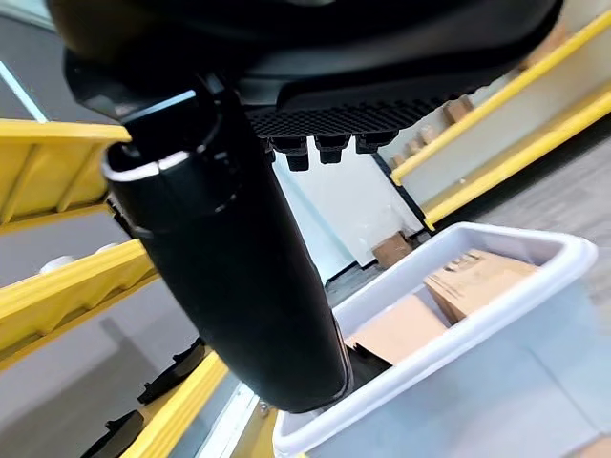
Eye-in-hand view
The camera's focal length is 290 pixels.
The depth at pixel (289,237) is 6.4 centimeters.
From the camera's viewpoint, the farther of pixel (586,177) and pixel (305,97) is pixel (586,177).
The camera is separated from pixel (455,75) by 4.9 centimeters.
The depth of pixel (238,293) is 6.0 centimeters.
From the lens, pixel (563,191) is about 123.1 centimeters away.
The distance between the lens and pixel (566,419) is 34.0 centimeters.
